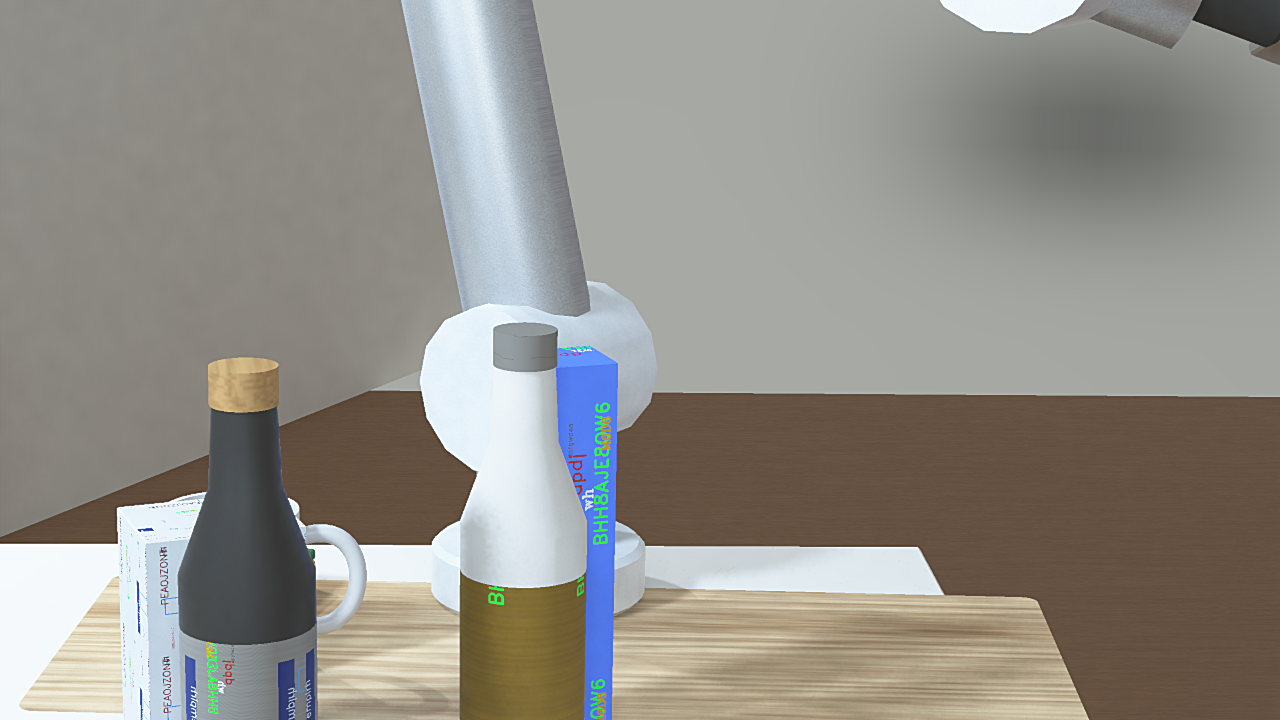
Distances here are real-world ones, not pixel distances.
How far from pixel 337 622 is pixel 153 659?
215 millimetres

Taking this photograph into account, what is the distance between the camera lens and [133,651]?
114.6 centimetres

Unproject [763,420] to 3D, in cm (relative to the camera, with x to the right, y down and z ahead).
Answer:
(29.2, 14.3, 567.1)

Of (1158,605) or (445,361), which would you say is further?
(1158,605)

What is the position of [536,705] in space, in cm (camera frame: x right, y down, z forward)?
(-4.8, 16.2, 112.3)

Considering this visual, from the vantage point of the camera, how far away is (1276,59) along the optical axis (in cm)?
114.1

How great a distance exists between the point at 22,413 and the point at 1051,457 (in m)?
2.251

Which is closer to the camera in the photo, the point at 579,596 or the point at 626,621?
the point at 579,596

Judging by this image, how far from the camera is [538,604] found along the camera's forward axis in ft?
3.649

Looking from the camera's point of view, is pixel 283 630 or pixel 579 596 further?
pixel 579 596

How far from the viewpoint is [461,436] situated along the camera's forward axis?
1.396 meters

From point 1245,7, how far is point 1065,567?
142.22 inches

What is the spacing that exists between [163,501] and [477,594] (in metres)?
3.917

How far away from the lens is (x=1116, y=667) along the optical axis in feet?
13.379

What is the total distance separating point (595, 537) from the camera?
3.945 ft

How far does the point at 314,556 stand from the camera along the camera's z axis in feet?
4.748

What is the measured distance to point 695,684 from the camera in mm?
1310

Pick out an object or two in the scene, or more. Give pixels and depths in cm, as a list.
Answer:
- bottle (523, 549): 110.5 cm
